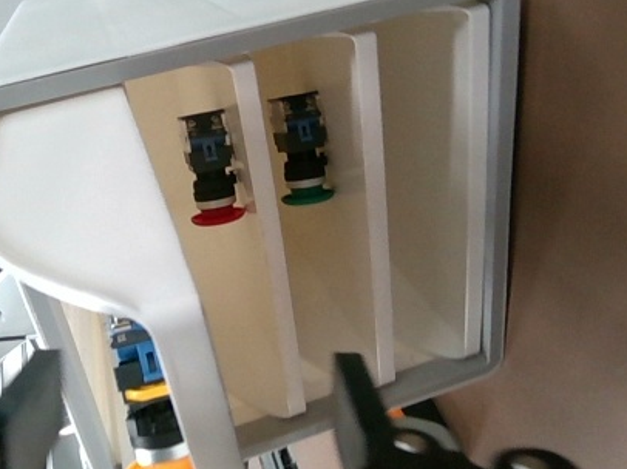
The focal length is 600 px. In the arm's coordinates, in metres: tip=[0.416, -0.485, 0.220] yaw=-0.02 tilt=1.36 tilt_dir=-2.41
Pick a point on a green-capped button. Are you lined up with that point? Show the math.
Green-capped button: at (306, 164)
Going straight down, the gripper lands: right of the image
Error right in the image ≈ -0.198 m
Error up in the image ≈ -0.146 m
Image right, in the arm's axes = (cos(yaw), sin(yaw)) = (cos(-0.02), sin(-0.02)) = (1.000, -0.020)
Image up, in the arm's axes = (-sin(yaw), cos(yaw)) = (0.020, 1.000)
Move = error right * image right + error up * image up = -0.198 * (1.000, -0.020) + (-0.146) * (0.020, 1.000) = (-0.201, -0.142) m
Target = tip + move = (0.416, -0.485) + (-0.201, -0.142) = (0.215, -0.627) m
Distance to move = sqrt((-0.201)^2 + (-0.142)^2) = 0.246 m
Lined up (within 0.02 m)? 0.246 >= 0.02, so no
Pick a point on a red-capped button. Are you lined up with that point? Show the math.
Red-capped button: at (218, 178)
Going straight down, the gripper lands: right of the image
Error right in the image ≈ -0.204 m
Error up in the image ≈ -0.145 m
Image right, in the arm's axes = (cos(yaw), sin(yaw)) = (cos(-0.02), sin(-0.02)) = (1.000, -0.020)
Image up, in the arm's axes = (-sin(yaw), cos(yaw)) = (0.020, 1.000)
Move = error right * image right + error up * image up = -0.204 * (1.000, -0.020) + (-0.145) * (0.020, 1.000) = (-0.207, -0.141) m
Target = tip + move = (0.416, -0.485) + (-0.207, -0.141) = (0.209, -0.626) m
Distance to move = sqrt((-0.207)^2 + (-0.141)^2) = 0.250 m
Lined up (within 0.02 m)? 0.250 >= 0.02, so no
